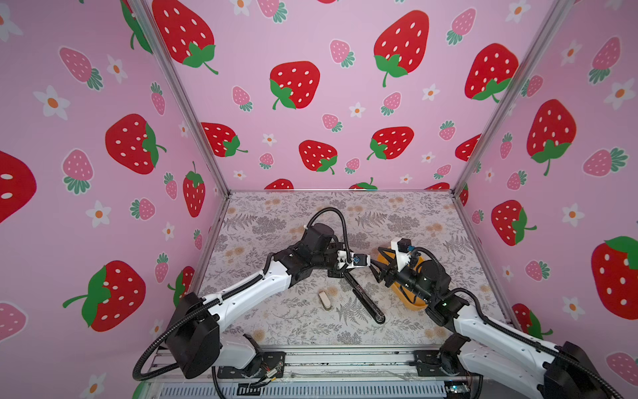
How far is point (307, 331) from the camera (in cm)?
82.2
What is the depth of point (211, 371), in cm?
72.0
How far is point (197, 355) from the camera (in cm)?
40.9
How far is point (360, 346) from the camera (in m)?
0.800
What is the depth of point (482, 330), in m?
0.529
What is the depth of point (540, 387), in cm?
46.4
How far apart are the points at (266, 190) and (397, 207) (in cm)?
66.5
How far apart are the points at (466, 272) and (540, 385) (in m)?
0.517
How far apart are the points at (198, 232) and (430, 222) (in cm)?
102.8
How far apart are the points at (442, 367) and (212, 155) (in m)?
1.187
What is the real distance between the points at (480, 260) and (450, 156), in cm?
48.0
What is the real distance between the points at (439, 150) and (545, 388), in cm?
90.5
